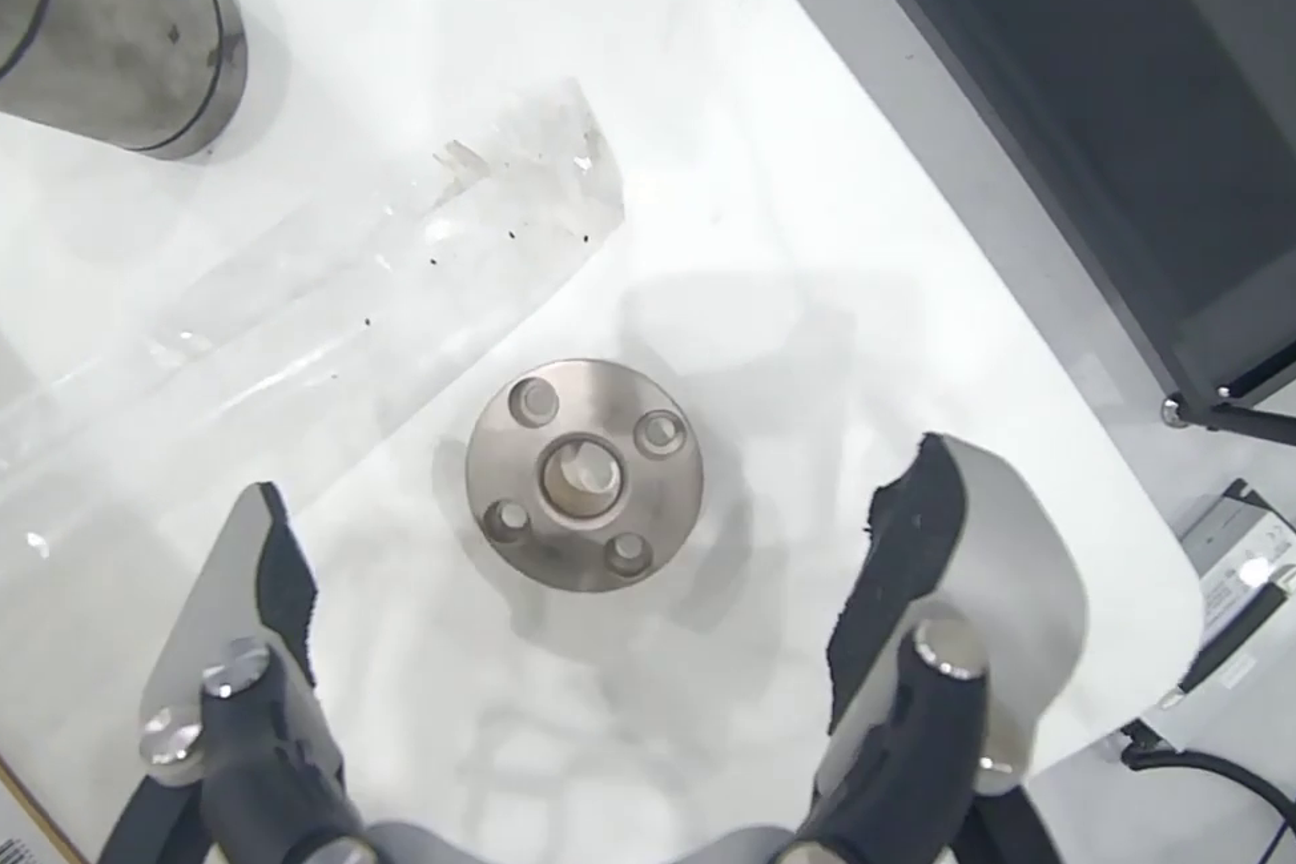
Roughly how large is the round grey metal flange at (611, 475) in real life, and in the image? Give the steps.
Physical span ≈ 5.5 cm
Edge pixels: (466, 475), (701, 475)
Span in the image = 701 - 466 = 235 px
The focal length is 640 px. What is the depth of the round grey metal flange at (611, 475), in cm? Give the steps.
Distance from the camera = focal length · physical span / span in the image = 640 · 5.5 / 235 = 15.0 cm
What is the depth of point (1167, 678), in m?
0.158
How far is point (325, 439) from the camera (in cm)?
18.2
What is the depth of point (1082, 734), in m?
0.164
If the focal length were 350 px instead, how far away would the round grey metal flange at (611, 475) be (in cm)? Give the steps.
Distance from the camera = focal length · physical span / span in the image = 350 · 5.5 / 235 = 8.2 cm
